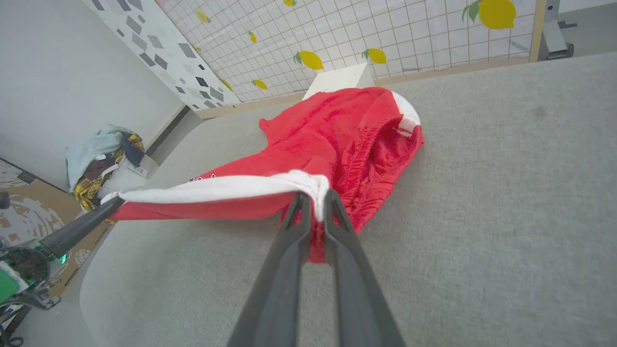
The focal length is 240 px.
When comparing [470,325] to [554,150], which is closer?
[470,325]

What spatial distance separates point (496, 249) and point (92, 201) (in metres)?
1.67

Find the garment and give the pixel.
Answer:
[338,126]

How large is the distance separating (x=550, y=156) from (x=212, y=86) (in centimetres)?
140.1

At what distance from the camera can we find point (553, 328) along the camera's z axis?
0.420 feet

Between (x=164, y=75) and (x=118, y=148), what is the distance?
0.49 m

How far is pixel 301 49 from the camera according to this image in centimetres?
89.5

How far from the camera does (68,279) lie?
128.0 cm

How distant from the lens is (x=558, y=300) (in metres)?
0.13

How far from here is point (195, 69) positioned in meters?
1.24

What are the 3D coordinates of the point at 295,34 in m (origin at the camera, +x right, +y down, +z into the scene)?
(-0.046, -0.493, 0.848)

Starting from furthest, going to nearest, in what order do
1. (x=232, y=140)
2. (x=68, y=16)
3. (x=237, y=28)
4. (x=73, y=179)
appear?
1. (x=68, y=16)
2. (x=73, y=179)
3. (x=237, y=28)
4. (x=232, y=140)

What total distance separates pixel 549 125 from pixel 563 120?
1.2 centimetres

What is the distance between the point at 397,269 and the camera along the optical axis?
0.19 m

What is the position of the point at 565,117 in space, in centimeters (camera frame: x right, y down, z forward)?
(22.2, -4.7, 19.7)

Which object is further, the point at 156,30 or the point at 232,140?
the point at 156,30

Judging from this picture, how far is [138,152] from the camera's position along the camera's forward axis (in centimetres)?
134.2

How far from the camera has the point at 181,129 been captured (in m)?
1.79
